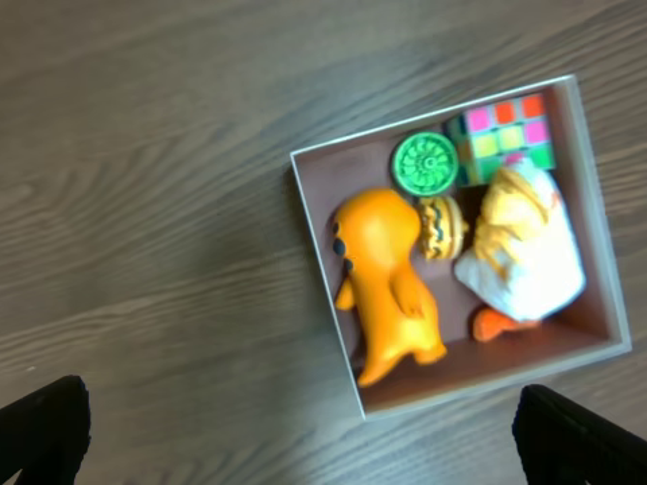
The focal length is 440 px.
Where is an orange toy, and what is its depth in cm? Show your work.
Location: (376, 222)
Opposite edges: (363, 192), (398, 361)
Size in the image = sqrt((398 - 363)^2 + (361 - 192)^2) = 173 px
Real size: about 13.0 cm
Depth = focal length * real size / size in the image = 440 * 13.0 / 173 = 33.1 cm
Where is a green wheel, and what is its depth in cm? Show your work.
Location: (425, 159)
Opposite edges: (392, 164), (457, 164)
Size in the image = 457 - 392 = 65 px
Real size: about 5.1 cm
Depth = focal length * real size / size in the image = 440 * 5.1 / 65 = 34.5 cm
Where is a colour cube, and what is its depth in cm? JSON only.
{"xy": [499, 130], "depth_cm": 31.5}
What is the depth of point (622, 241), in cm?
38.2
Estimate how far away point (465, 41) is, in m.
0.37
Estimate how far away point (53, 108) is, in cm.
37.1
